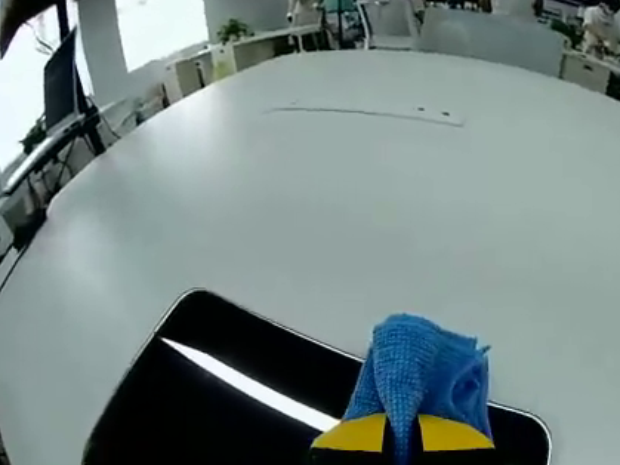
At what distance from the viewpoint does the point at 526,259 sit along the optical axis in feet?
0.539

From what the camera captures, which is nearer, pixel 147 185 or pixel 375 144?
pixel 375 144

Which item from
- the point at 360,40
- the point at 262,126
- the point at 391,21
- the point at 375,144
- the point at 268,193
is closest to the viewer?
the point at 268,193

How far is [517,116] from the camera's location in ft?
1.172

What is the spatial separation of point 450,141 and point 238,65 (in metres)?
3.675

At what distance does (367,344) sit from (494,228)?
12.7 centimetres

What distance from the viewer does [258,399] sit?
134 mm

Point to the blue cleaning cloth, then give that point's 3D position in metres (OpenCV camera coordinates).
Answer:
[415,369], at (0.036, 0.049, 0.098)

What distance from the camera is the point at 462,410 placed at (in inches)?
3.62

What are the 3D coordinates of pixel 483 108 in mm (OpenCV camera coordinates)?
(240, -194, 382)

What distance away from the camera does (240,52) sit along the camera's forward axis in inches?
126.93

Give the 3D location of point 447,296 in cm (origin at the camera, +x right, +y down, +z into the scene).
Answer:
(7.6, 3.5, 15.8)

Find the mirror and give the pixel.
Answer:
(219,421)

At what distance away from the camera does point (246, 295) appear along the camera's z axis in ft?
0.624

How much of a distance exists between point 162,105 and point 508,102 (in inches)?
199.96

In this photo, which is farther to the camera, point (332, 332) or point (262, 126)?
point (262, 126)

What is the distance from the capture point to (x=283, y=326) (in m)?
0.164

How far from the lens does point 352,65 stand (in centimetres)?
69.5

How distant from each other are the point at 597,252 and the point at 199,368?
0.912 ft
